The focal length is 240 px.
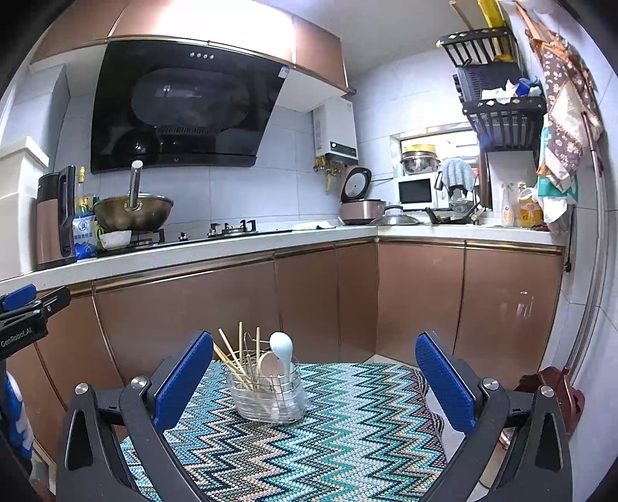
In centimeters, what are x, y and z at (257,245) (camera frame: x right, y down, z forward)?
(-17.2, -5.4, 70.5)

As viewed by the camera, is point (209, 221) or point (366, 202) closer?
point (209, 221)

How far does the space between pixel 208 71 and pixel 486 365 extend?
5.674 feet

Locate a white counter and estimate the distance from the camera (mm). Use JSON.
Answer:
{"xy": [232, 247], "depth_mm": 650}

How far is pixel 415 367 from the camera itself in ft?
3.49

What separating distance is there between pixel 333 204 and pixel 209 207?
0.92 metres

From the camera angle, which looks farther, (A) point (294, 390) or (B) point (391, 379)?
(B) point (391, 379)

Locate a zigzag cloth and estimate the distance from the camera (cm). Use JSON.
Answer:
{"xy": [328, 444], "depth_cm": 32.6}

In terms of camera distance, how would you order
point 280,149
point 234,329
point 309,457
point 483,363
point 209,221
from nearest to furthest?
point 309,457
point 234,329
point 483,363
point 209,221
point 280,149

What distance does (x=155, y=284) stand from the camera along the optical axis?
0.51 meters

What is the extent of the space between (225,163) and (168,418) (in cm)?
126.0

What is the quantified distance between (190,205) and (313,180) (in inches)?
33.57

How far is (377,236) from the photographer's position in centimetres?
114.0

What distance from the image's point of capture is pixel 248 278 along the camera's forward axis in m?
0.70

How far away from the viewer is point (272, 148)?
133.5 cm

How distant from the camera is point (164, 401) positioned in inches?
2.59

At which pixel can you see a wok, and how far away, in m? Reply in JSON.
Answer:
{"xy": [133, 211], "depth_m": 0.564}

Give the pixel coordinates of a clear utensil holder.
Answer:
(270,398)

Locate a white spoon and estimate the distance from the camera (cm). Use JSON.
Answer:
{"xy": [280, 348], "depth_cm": 39.3}

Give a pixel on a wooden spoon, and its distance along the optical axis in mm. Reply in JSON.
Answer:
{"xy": [269, 365], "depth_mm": 384}

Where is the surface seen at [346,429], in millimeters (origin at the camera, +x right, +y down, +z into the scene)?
(59, 307, 360)

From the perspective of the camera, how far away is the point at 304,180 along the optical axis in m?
1.52

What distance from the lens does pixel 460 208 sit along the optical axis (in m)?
1.21
